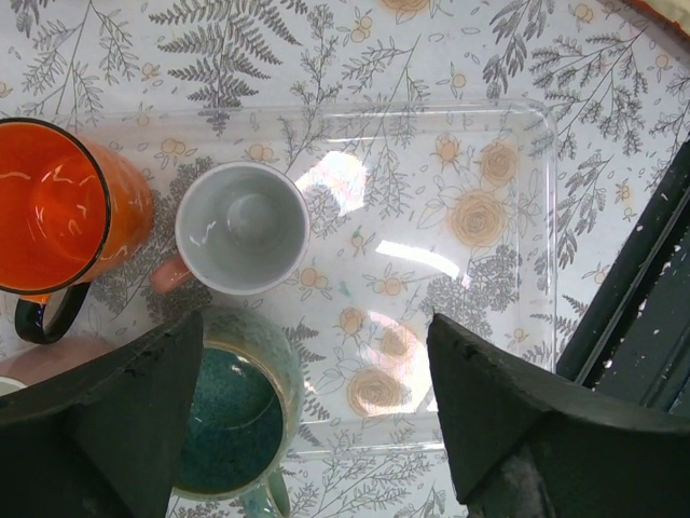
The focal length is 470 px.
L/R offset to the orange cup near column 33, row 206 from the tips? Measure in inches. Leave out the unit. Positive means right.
-7.4
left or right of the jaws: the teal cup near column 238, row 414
left
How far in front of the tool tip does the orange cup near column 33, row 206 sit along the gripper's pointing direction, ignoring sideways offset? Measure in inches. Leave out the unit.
5.6
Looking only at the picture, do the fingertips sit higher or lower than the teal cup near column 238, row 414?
higher
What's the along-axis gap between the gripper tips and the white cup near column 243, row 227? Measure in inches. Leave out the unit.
5.6
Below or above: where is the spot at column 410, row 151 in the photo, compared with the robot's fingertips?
above
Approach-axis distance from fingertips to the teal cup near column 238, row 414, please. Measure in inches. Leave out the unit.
1.9
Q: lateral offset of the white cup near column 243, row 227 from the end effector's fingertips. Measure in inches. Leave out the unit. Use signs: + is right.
-2.0
